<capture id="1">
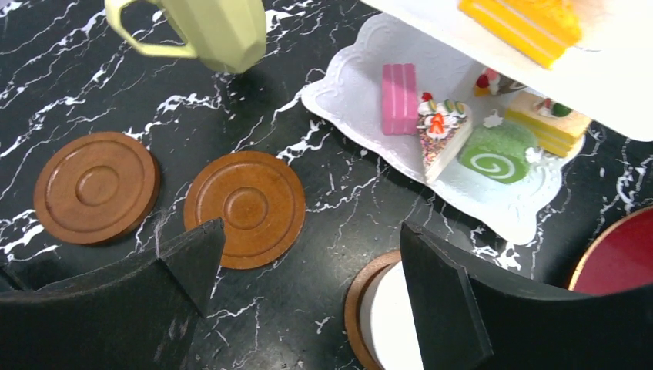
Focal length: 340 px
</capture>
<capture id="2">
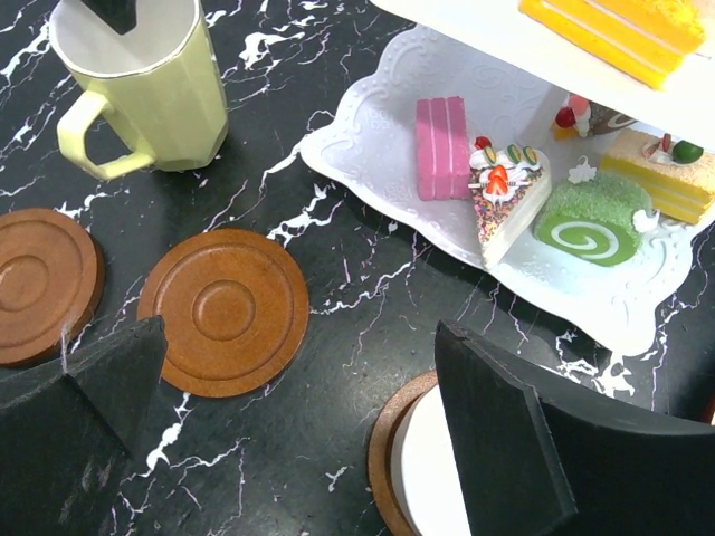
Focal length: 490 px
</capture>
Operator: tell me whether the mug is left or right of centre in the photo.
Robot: left
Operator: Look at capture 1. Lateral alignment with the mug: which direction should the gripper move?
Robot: left
